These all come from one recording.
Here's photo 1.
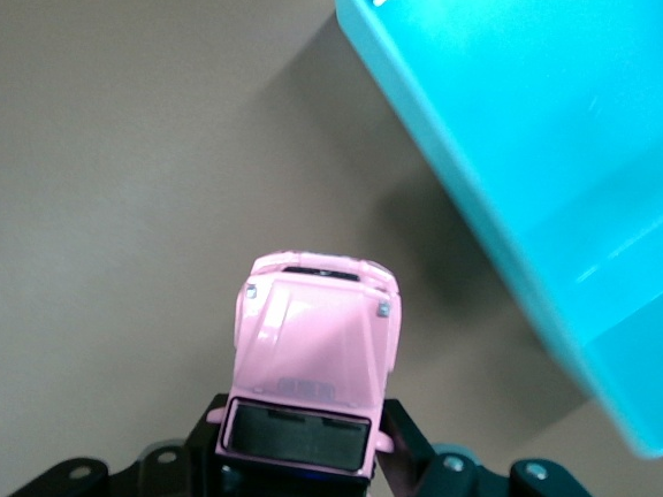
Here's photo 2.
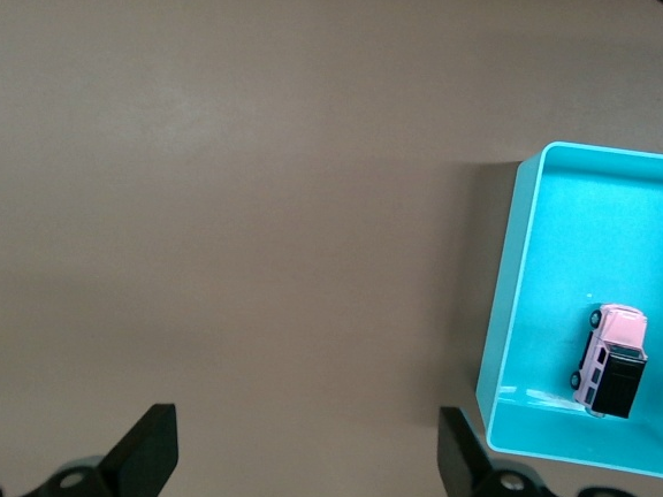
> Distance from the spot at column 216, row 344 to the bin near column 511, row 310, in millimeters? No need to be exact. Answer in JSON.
{"result_mm": 363}
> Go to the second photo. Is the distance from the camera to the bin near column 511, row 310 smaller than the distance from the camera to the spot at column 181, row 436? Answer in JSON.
{"result": true}
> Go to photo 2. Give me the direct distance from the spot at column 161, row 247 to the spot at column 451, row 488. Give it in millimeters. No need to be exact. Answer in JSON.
{"result_mm": 514}
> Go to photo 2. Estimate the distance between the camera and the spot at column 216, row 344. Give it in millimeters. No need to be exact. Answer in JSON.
{"result_mm": 579}
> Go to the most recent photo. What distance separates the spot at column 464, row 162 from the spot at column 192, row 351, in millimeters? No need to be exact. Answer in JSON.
{"result_mm": 417}
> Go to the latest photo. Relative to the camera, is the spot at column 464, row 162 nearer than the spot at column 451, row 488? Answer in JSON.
{"result": false}
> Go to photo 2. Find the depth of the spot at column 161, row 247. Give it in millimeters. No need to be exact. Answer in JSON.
{"result_mm": 571}
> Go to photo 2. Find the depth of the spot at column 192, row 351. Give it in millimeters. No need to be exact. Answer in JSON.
{"result_mm": 584}
